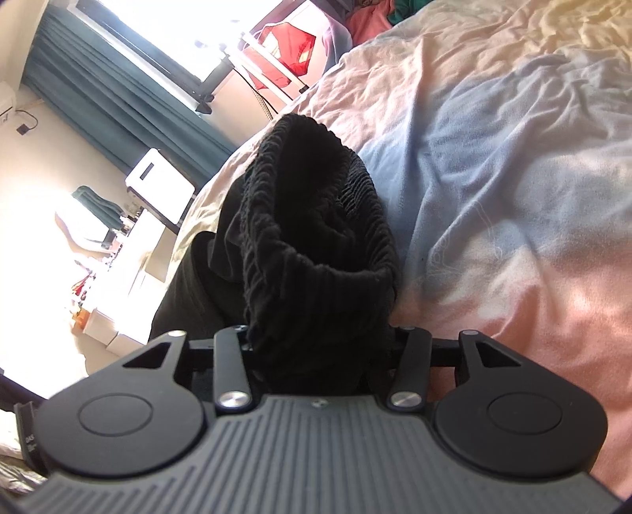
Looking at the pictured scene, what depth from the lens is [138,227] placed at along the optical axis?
4.660 ft

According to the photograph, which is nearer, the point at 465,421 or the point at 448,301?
the point at 465,421

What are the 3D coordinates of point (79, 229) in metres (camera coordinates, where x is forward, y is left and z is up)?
(1.421, 1.576, 0.117)

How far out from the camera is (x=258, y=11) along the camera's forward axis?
1.355 meters

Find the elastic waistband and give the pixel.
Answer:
[316,190]

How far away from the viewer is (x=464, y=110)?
253 mm

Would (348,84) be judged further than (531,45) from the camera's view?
Yes

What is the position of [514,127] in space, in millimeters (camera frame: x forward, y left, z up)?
(200, -165, 103)

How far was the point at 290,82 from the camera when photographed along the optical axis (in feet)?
4.150

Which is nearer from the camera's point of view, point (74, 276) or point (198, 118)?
point (74, 276)

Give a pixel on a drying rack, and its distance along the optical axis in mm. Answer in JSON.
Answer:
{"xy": [277, 67], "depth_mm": 1196}

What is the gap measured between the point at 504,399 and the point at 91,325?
1.615 meters

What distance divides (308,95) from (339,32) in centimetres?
82.1

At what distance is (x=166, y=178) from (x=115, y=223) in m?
0.658

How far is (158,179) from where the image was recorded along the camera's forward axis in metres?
1.387

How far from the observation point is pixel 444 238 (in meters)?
0.198

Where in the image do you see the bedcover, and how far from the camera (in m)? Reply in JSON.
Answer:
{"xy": [494, 178], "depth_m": 0.187}

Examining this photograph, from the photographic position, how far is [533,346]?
0.120 m

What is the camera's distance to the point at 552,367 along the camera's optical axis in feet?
0.348

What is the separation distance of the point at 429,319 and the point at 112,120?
241.7 centimetres
